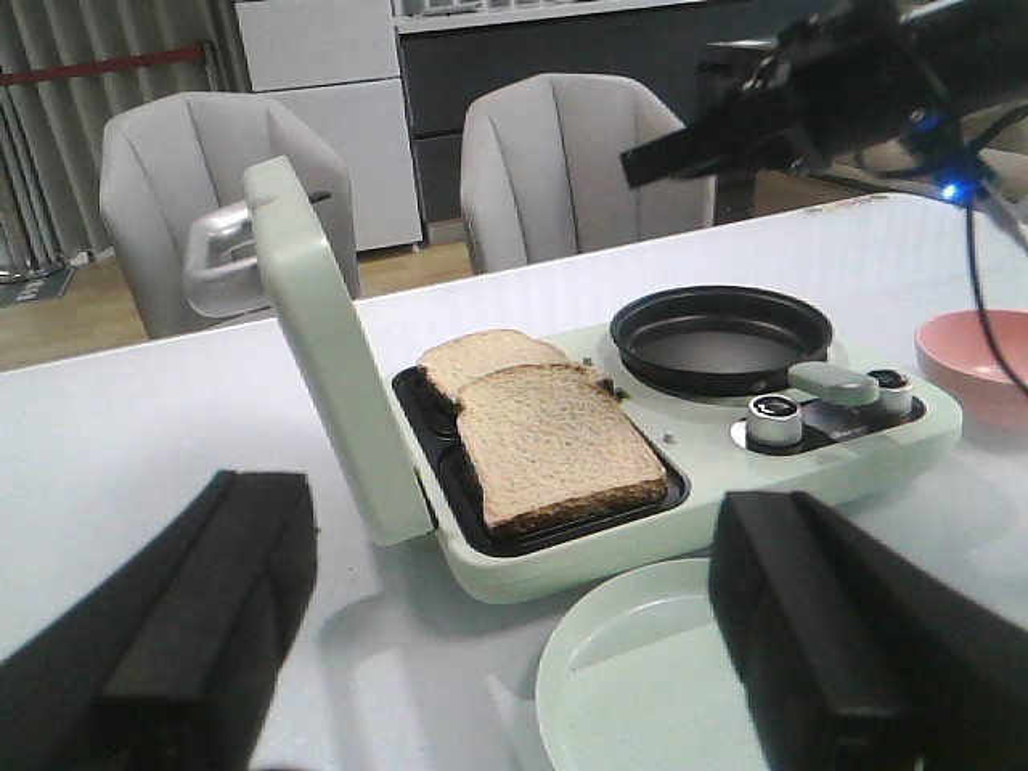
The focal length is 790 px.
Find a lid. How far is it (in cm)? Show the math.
Pixel: (318, 320)
Opposite edges: (299, 365), (365, 339)
Apparent size = √((365 - 299)² + (365 - 339)²) = 71 px
Actual size ≈ 3.0 cm
Distance from the camera = focal length × actual size / apparent size = 790 × 3.0 / 71 = 33.4 cm
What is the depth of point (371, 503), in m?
0.369
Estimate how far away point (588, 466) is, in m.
0.457
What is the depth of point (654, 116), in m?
1.448
